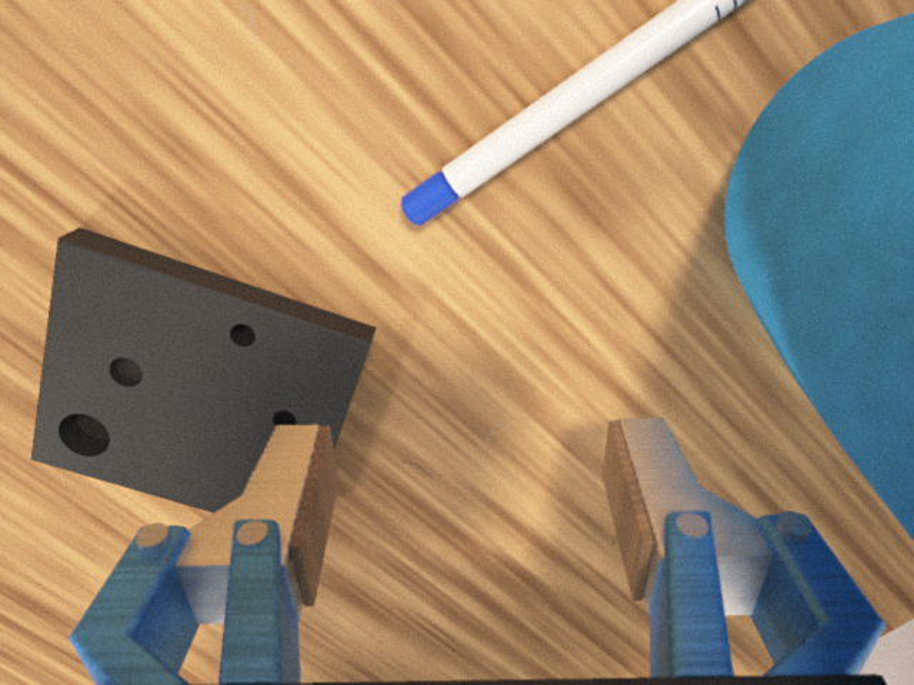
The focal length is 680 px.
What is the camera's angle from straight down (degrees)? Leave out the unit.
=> 25
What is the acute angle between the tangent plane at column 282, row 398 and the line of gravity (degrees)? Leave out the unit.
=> 90
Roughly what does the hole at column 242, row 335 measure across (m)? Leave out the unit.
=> 0.005
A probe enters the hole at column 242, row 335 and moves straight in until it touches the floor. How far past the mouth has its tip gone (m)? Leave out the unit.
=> 0.007
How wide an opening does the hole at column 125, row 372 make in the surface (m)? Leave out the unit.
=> 0.007
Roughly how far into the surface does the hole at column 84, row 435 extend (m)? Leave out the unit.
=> 0.007
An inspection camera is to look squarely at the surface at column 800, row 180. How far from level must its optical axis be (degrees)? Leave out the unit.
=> 5
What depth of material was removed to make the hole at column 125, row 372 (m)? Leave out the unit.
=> 0.003
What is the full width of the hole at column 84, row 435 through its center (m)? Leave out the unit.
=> 0.012
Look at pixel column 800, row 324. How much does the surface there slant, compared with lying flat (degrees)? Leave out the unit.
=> 85
